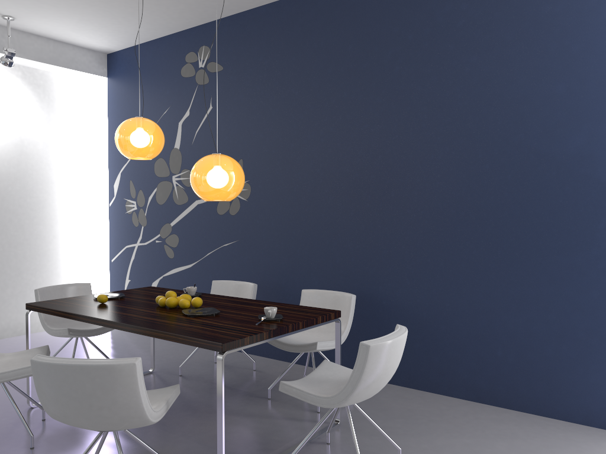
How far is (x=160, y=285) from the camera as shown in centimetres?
622

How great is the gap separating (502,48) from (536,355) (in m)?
2.23

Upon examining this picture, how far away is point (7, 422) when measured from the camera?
143 inches

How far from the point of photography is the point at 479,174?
395cm

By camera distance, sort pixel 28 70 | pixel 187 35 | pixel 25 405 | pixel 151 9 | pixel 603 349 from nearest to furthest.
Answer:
pixel 603 349 → pixel 25 405 → pixel 151 9 → pixel 187 35 → pixel 28 70

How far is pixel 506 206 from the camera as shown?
3.83 metres

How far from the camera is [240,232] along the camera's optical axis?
5.42 m

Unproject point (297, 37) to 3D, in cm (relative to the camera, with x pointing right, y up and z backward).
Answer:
(-5, 178, -493)

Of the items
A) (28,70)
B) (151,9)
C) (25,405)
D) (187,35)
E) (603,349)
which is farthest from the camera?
(28,70)

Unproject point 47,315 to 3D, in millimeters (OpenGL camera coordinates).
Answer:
(-2197, -765, -4505)

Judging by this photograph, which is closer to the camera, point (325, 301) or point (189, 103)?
point (325, 301)

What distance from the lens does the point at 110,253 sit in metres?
6.80

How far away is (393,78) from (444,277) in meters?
1.68

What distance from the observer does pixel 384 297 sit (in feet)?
14.6

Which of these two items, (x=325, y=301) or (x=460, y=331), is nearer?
(x=460, y=331)

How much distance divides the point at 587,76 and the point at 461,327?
1980mm

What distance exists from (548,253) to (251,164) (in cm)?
290

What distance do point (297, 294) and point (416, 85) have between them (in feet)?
7.14

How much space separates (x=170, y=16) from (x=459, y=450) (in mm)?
4820

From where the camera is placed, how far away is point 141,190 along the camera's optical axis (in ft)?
21.0

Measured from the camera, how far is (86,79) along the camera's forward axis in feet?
22.5

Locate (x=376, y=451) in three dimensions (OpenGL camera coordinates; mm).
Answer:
(443, -1361, -3181)

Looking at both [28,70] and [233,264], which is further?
[28,70]
